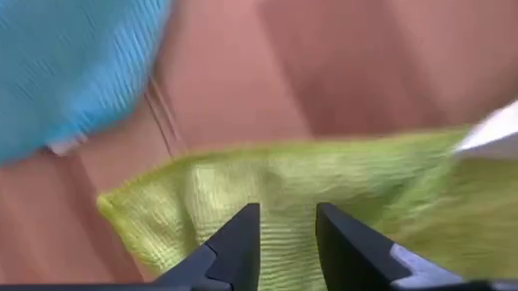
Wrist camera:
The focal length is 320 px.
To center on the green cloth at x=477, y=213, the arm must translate right.
